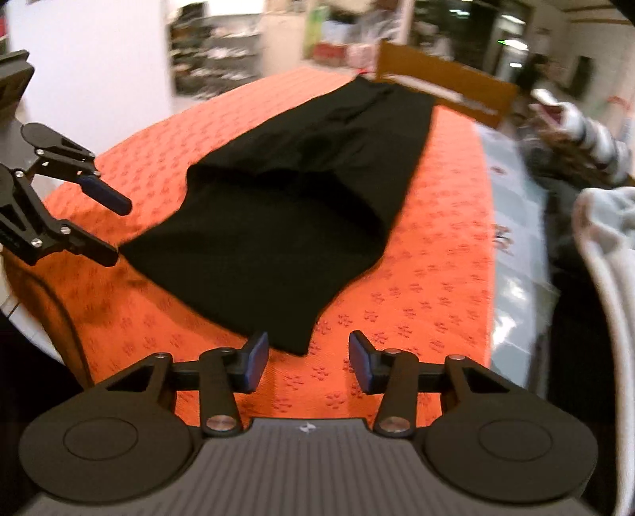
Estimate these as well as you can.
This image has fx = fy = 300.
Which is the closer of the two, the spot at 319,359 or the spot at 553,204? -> The spot at 319,359.
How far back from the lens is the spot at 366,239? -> 262 mm.
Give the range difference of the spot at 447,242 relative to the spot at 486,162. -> -150 mm.
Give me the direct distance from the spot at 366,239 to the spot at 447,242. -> 106 mm.
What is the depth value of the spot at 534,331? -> 234 mm.
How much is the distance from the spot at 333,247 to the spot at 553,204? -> 354 mm.
